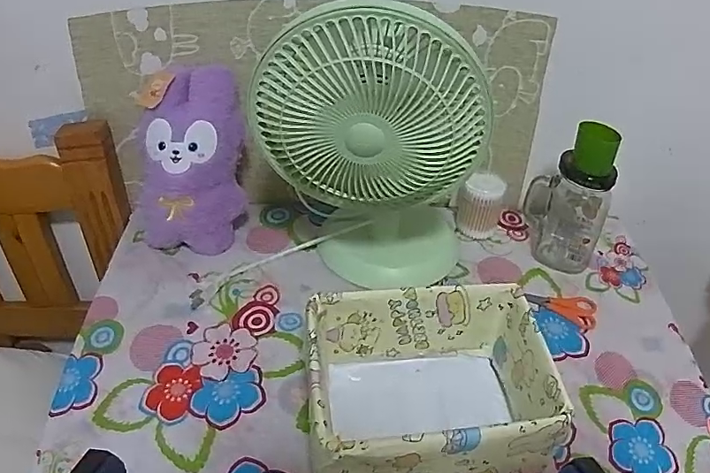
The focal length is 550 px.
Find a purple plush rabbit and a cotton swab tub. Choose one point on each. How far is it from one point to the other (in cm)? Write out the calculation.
Purple plush rabbit: pixel (191, 163), depth ≈ 59.5 cm
Cotton swab tub: pixel (484, 207), depth ≈ 65.7 cm
Gap across the image ≈ 35.4 cm
Depth gap = 65.7 - 59.5 = 6.2 cm
Straight-line distance = √(gap across the image² + depth gap²) = √(35.4² + 6.2²) = 35.9 cm
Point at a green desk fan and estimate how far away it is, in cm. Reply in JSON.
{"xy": [372, 136], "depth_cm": 43.8}
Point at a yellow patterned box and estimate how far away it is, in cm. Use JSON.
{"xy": [438, 463], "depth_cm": 39.0}
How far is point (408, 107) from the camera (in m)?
0.416
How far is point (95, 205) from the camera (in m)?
0.688
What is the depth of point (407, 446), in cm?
36.6
